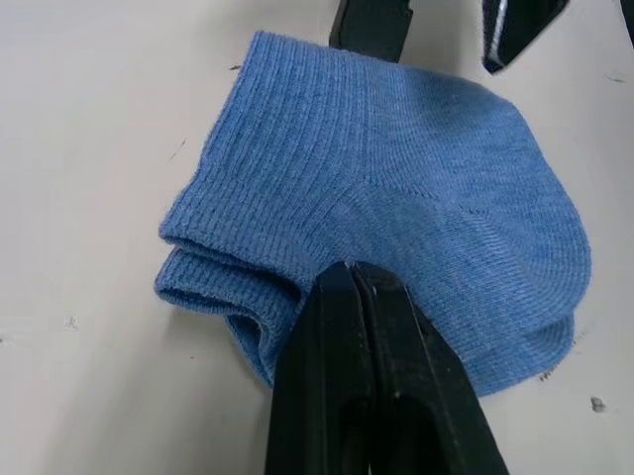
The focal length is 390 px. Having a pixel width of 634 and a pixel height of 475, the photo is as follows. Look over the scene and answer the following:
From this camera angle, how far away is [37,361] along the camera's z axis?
0.091 metres

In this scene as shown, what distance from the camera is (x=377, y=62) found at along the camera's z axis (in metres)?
0.128

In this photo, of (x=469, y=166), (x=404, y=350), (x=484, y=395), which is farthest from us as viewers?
(x=469, y=166)

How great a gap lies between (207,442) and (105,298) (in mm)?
45

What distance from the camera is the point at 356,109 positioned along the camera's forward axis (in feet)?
0.380

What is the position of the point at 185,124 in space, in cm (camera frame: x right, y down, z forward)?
(-4.4, -3.8, 13.2)

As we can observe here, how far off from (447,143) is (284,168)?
51 mm

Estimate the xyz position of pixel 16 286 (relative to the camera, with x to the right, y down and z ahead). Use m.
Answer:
(-0.078, 0.013, 0.100)

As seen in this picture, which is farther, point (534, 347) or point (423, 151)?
point (423, 151)

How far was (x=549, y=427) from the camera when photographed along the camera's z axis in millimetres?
87

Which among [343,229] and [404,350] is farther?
[343,229]

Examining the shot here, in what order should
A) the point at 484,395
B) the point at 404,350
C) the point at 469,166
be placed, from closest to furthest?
the point at 404,350 → the point at 484,395 → the point at 469,166

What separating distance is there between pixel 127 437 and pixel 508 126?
0.132 metres

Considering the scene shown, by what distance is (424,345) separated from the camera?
66 mm

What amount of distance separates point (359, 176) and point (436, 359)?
0.056m

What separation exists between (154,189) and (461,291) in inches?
3.59

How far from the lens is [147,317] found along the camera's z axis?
96 millimetres

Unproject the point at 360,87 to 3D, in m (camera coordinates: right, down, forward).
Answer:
(0.013, -0.046, 0.120)

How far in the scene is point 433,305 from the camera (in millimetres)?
89

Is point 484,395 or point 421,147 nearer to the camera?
point 484,395

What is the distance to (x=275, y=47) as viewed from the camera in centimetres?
11.5

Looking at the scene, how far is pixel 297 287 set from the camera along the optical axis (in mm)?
84

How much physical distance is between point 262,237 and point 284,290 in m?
0.013
